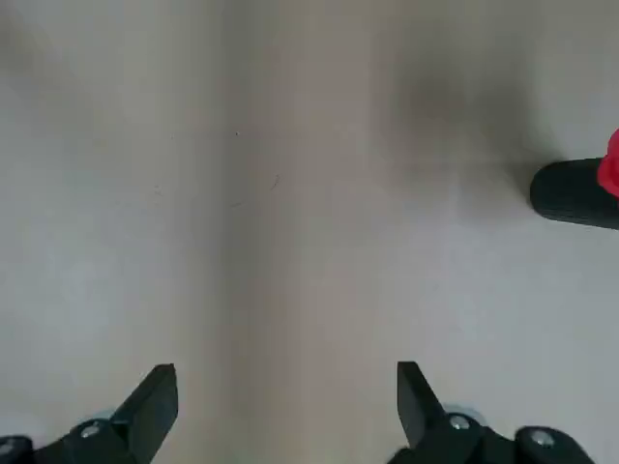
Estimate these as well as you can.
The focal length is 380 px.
### What is the depth value of the point at <261, 341>, in m?
0.639 m

### Tell me how far it is between the point at <246, 333> and the point at <496, 287>. (Unit: m)
0.430 m

### Depth reading at the point at <186, 22>, in m?
0.574 m

### camera to the point at <132, 412> distance pls
(Unit: m)
0.109 m

### Say how far the point at <194, 168> is from the point at <132, 412>. (Unit: m)
0.533 m

### Check whether the distance from the camera to the point at <496, 287> is below 0.32 m. Yes or no?
No

